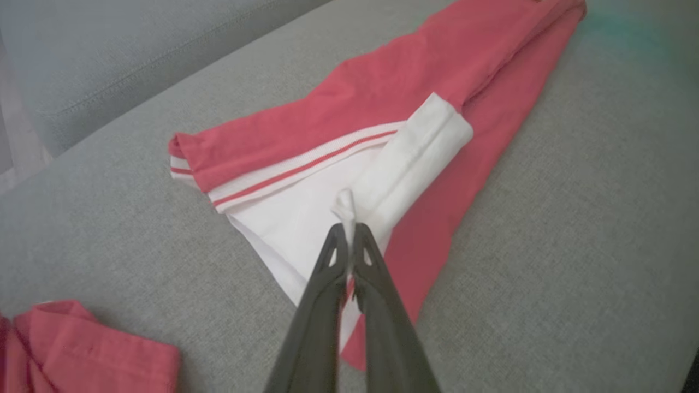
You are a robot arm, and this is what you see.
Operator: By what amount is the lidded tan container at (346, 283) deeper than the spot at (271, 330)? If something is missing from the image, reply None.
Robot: None
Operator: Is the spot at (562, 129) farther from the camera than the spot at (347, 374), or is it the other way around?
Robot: The spot at (562, 129) is farther.
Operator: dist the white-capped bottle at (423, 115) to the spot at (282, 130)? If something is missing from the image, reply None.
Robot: None
